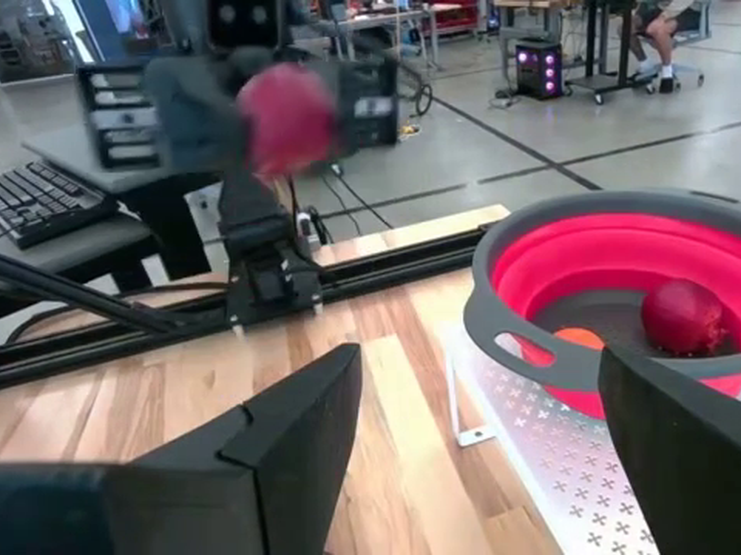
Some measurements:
Query: Relative to the gripper's current aim, how far over and up or down is the lifted plum seen at (284, 117)? Report lengths in centimeters.
Result: left 8.6, up 4.3
Query: If the gripper moves 18 centimeters in the direction it points, is it still short of the bowl seen at (664, 278), or not? Return a boolean.
Result: True
Query: Which way, and how far, should the hand shift sideways to be centered on the bowl seen at (664, 278)? Report lengths in centimeters.
Result: right 16.3
Query: How far forward must the end effector still travel before its fingertips come level with the lifted plum seen at (284, 117)? Report lengths in centimeters.
Result: 16.7
